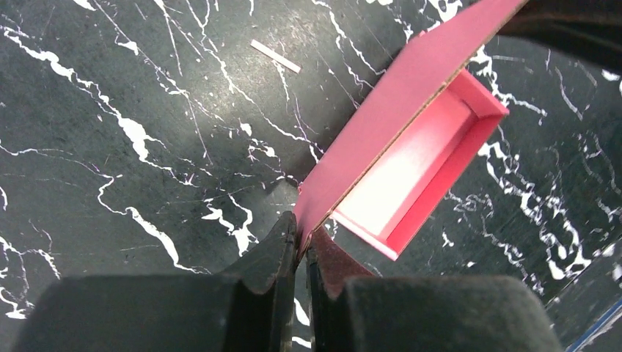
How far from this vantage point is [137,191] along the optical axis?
0.663ft

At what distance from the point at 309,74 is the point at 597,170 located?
280 millimetres

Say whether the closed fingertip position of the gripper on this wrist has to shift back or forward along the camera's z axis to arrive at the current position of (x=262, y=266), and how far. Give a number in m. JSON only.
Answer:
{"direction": "back", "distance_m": 0.068}

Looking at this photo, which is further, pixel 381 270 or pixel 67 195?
pixel 381 270

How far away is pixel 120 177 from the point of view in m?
0.199

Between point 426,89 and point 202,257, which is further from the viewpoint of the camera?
point 202,257

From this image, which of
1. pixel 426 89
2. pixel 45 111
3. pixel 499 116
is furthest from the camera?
pixel 499 116

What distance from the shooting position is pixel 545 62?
254 mm

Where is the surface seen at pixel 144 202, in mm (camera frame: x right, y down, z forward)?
(-104, 15, 204)

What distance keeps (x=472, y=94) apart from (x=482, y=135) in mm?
30

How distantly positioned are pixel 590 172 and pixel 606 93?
7.0 cm

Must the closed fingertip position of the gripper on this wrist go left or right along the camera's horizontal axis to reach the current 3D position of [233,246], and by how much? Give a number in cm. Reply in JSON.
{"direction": "left", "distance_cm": 4.8}

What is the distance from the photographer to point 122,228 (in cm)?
20.4

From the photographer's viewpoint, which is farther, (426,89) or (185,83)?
(185,83)

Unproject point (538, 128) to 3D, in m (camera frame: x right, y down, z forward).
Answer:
(0.195, -0.042, 0.263)

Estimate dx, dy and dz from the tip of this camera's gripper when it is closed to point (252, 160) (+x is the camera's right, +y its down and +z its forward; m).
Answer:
(-0.033, -0.030, 0.066)

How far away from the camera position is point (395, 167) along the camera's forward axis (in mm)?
231

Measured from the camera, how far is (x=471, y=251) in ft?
0.882

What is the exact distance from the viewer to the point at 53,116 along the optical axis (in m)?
0.185

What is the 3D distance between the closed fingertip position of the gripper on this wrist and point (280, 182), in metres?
0.076

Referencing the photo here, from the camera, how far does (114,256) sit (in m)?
0.206

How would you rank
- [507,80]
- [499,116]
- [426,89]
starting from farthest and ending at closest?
[507,80]
[499,116]
[426,89]

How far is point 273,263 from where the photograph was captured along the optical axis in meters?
0.084

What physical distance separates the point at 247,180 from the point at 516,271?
0.834 feet

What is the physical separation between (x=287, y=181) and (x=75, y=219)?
136 mm

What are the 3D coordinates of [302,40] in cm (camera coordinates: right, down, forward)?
(-0.2, -9.2, 20.9)
